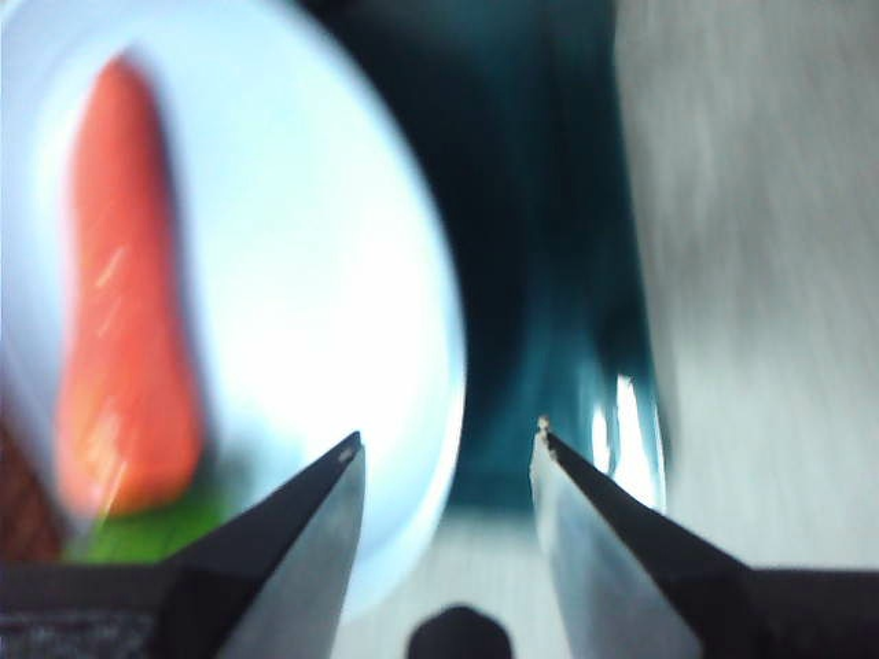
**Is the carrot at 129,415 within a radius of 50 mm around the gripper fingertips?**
No

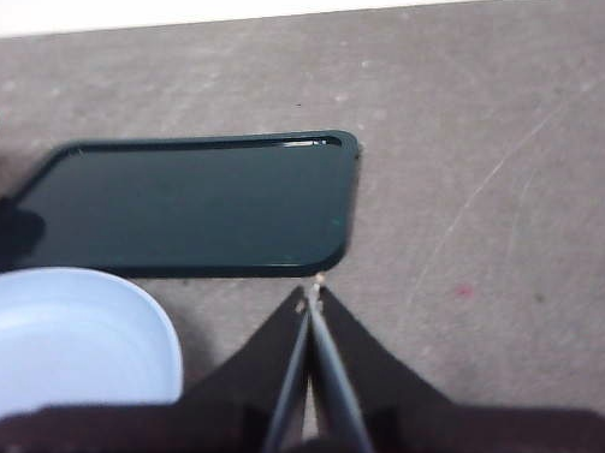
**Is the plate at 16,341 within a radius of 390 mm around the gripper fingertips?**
Yes

